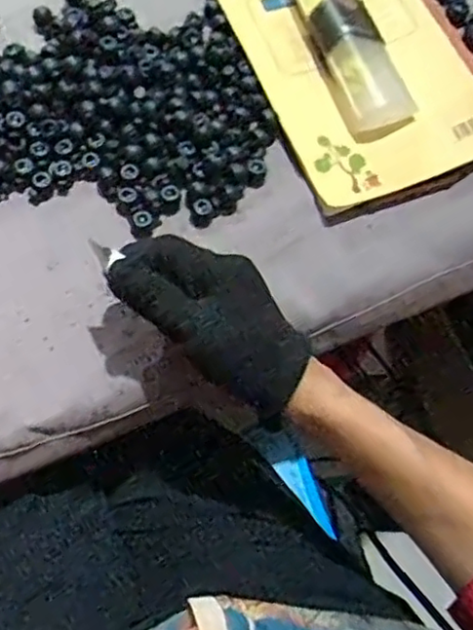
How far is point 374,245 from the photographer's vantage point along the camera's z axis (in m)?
0.455

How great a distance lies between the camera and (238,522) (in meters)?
0.446

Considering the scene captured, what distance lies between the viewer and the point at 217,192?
0.436 m

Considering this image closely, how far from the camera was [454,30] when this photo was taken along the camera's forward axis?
0.491m

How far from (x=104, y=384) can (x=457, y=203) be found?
0.271 meters

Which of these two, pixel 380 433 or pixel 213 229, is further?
pixel 213 229

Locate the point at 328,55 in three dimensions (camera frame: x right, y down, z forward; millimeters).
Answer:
(63, -182, 469)

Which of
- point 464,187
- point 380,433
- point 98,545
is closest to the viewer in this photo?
point 380,433

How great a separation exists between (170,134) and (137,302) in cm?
14.6

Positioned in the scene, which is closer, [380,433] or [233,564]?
[380,433]

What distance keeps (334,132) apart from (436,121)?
0.070m

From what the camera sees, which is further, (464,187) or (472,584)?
(464,187)

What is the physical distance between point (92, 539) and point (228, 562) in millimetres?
91

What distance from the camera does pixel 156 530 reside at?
1.443 ft

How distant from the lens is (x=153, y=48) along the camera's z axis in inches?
18.45

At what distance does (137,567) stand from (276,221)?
9.77 inches

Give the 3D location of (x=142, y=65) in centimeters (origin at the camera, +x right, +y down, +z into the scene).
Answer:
(-6.5, -17.3, 44.6)

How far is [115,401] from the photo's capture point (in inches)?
15.25

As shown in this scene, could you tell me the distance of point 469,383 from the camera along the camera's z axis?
2.587ft

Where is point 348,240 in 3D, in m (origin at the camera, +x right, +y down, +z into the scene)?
(0.073, -0.050, 0.453)

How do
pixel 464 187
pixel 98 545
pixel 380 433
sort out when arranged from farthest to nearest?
pixel 464 187, pixel 98 545, pixel 380 433

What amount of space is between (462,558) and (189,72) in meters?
0.350

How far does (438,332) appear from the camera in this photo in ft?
2.593
